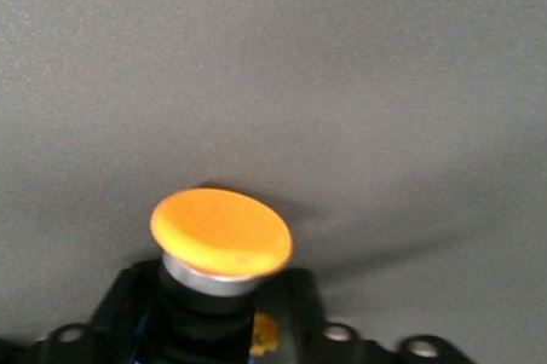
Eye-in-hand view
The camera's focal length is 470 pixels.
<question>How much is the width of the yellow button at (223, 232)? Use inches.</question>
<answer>1.5</answer>
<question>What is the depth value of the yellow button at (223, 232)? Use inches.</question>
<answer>5.0</answer>
